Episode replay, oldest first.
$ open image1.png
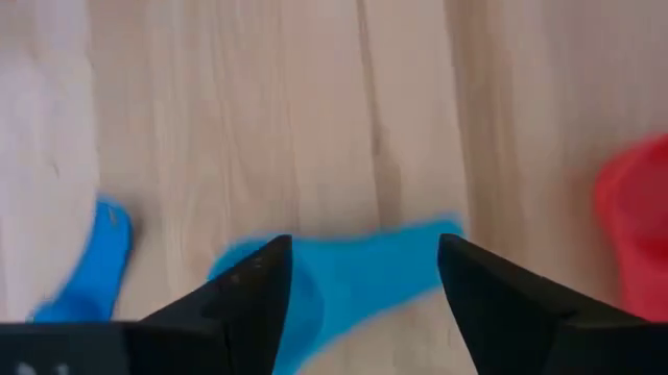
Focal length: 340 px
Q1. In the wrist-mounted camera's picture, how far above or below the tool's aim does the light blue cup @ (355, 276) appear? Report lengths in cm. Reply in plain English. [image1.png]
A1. Just 4.5 centimeters down.

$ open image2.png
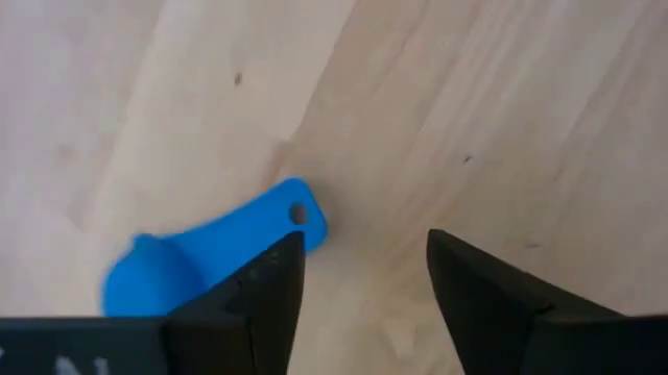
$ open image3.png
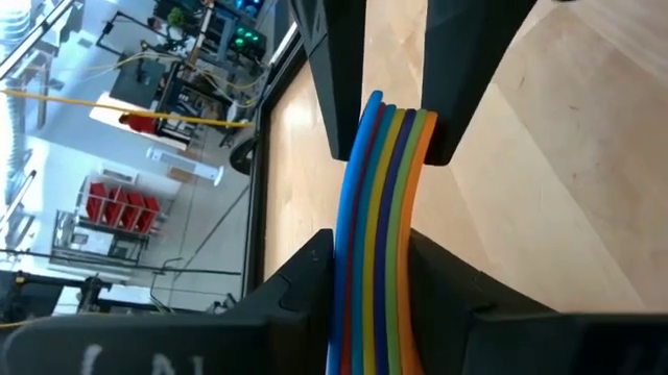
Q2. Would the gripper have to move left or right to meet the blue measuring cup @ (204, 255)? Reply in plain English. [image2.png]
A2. Going by the photo, left.

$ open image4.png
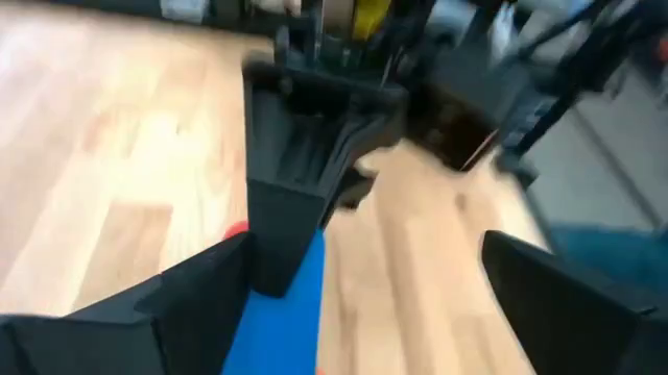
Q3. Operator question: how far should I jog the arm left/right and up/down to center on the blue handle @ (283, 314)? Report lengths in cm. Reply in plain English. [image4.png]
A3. You'd go 2.8 centimeters to the left and 2.1 centimeters down.

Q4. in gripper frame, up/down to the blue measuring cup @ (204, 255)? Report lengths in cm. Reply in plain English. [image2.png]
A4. 2.9 centimeters down.

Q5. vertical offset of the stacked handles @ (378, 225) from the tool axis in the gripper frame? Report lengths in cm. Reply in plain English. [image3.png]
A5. Moving 1.6 centimeters up aligns it.

